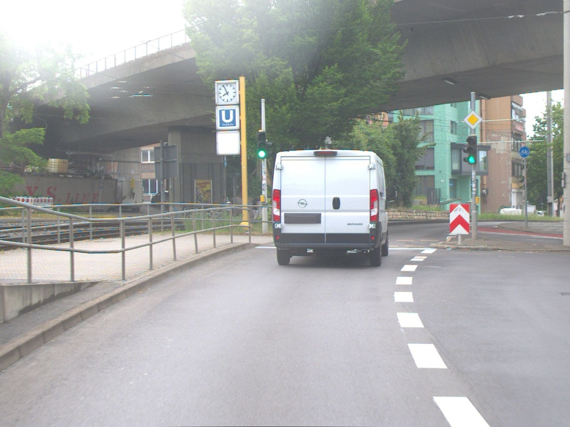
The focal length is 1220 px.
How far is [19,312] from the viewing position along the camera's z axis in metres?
12.3

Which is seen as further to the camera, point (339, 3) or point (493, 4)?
point (493, 4)

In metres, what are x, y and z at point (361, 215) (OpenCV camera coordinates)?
(1.40, 0.03, 22.28)

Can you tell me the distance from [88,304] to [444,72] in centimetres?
4047

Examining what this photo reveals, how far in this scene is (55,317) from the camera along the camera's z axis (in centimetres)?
1290

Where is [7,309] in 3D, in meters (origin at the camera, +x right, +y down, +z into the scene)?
(-2.71, 0.93, 11.86)

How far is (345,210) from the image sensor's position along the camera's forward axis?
877 inches

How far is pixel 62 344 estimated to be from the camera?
11567 mm

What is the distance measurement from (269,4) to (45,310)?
27.4 metres

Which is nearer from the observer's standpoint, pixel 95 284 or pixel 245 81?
pixel 95 284

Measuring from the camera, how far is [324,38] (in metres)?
38.6

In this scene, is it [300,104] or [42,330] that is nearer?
[42,330]

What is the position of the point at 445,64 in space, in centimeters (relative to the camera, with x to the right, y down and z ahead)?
(694, -641, 5284)

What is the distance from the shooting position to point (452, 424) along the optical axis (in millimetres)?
8099

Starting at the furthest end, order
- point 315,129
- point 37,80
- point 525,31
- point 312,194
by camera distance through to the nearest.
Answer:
point 37,80
point 525,31
point 315,129
point 312,194

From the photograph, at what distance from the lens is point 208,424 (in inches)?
309

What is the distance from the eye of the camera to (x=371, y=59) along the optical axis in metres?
41.4

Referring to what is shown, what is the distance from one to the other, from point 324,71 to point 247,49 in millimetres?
2996

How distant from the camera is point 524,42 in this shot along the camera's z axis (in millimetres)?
48097

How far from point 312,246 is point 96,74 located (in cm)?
5068

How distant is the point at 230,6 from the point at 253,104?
372 centimetres

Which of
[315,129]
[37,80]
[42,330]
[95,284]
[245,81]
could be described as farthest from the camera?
[37,80]

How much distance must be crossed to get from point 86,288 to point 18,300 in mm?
3500
